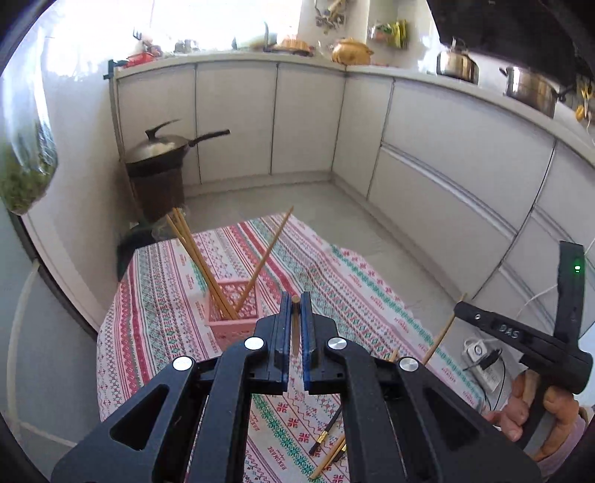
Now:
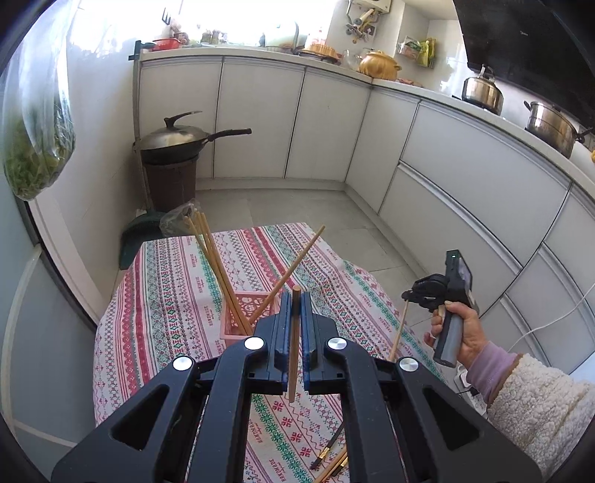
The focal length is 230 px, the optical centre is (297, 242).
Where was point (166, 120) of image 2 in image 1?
[147, 132]
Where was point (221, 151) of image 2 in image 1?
[205, 156]
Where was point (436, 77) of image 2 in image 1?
[411, 57]
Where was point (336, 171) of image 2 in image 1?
[321, 161]
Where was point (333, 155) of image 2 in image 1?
[316, 146]
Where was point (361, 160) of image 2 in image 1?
[345, 147]
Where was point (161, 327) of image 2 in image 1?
[156, 326]
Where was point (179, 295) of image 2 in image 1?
[171, 294]
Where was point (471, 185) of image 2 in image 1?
[454, 157]
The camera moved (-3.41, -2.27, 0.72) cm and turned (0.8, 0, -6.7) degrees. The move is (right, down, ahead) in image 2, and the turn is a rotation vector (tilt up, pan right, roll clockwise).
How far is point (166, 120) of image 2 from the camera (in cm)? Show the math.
Same point in image 1: (147, 132)
Lens distortion: too large to triangulate
Estimated depth ≈ 71.2 cm
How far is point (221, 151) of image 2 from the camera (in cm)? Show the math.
Same point in image 1: (205, 156)
Lens distortion: too large to triangulate
Estimated depth ≈ 105.1 cm
